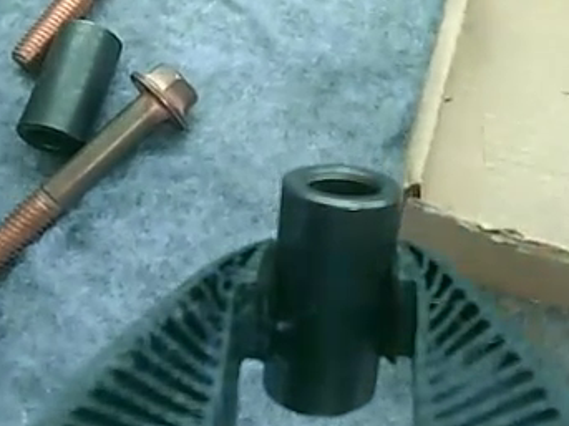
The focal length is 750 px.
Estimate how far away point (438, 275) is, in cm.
11.2
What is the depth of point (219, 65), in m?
0.220
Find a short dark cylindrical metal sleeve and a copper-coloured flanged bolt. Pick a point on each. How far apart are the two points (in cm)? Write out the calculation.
Short dark cylindrical metal sleeve: pixel (60, 115), depth ≈ 19.4 cm
Copper-coloured flanged bolt: pixel (168, 98), depth ≈ 19.8 cm
Difference across the image ≈ 2.7 cm
Depth difference = 19.8 − 19.4 = 0.4 cm
Total distance = √(difference across the image² + depth difference²) = √(2.7² + 0.4²) = 2.7 cm
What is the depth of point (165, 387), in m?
0.090
